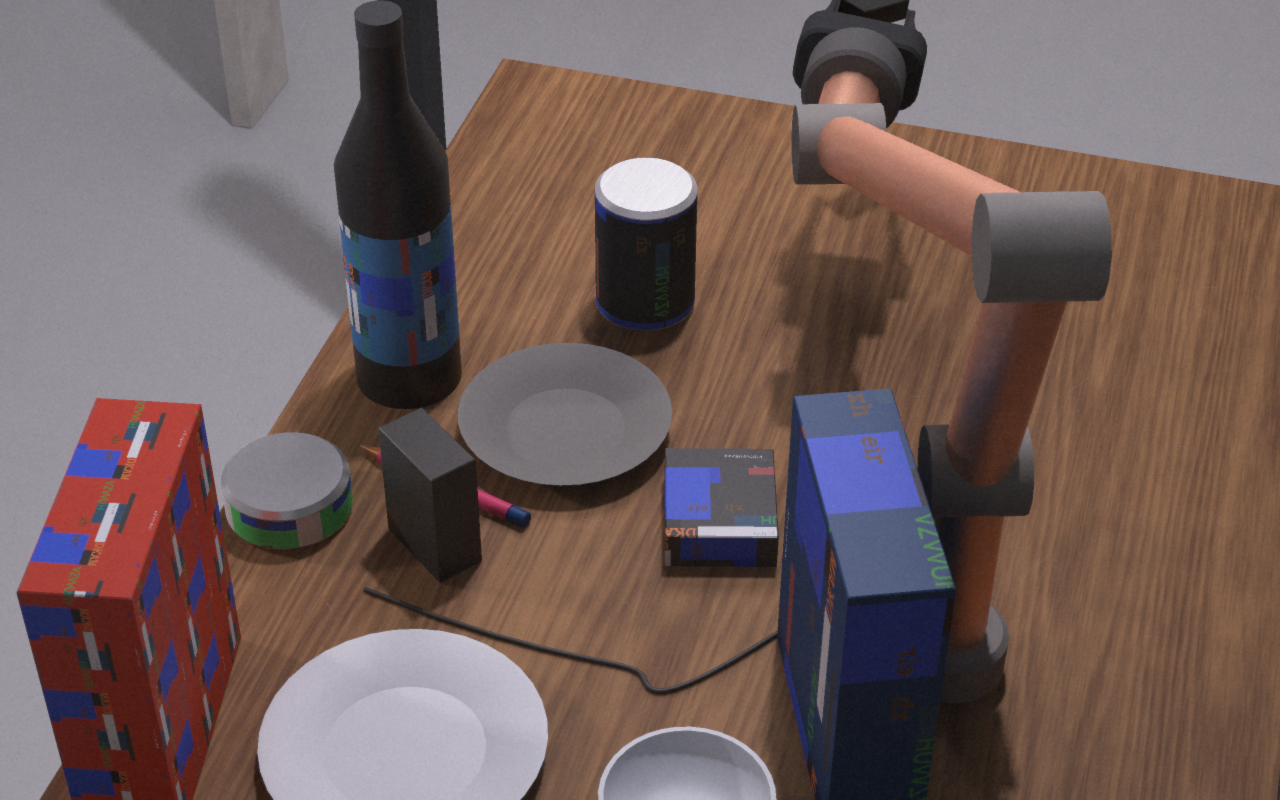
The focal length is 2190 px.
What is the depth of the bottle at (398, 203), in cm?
144.7
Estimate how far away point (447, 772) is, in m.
1.302
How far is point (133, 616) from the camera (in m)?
1.149
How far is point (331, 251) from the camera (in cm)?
318.0
